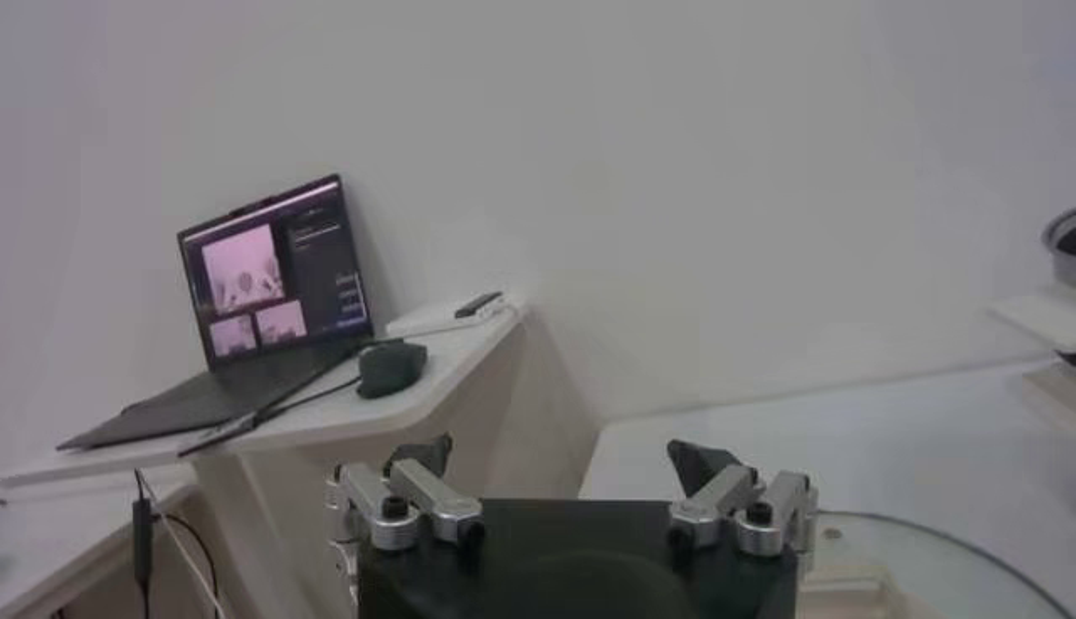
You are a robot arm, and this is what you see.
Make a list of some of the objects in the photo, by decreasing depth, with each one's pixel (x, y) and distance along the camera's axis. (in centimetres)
small black device: [142, 522]; 91.6 cm
black laptop: [276, 288]; 87.3 cm
small black device: [387, 367]; 54.4 cm

